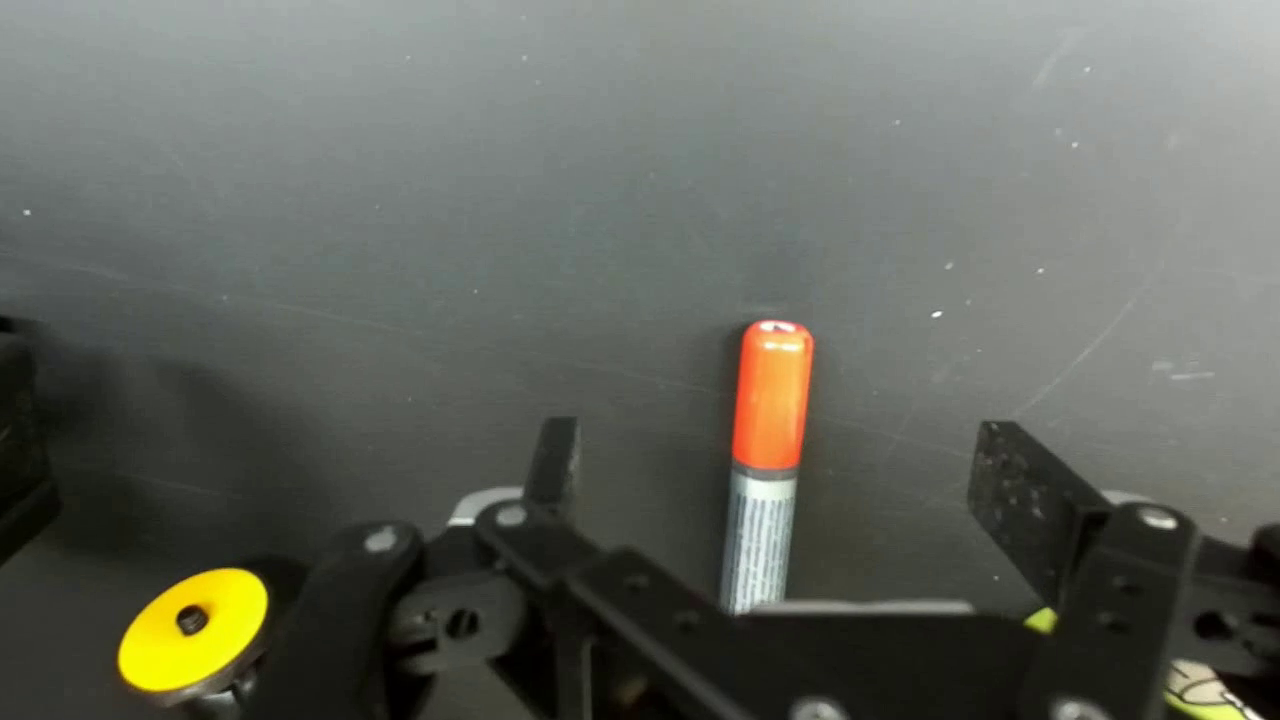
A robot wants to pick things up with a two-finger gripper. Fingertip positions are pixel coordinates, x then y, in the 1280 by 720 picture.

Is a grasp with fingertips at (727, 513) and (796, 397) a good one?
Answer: No

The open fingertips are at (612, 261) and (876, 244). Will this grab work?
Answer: No

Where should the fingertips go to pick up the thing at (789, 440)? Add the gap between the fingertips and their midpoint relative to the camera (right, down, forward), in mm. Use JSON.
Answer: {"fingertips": [[691, 453], [831, 460]], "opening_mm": 39, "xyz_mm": [33, 26, 204]}

